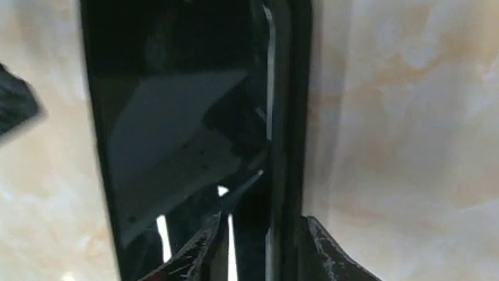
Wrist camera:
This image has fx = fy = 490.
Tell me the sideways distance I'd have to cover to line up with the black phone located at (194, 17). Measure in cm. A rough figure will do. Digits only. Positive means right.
-2
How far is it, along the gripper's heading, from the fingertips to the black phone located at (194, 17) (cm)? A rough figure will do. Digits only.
3
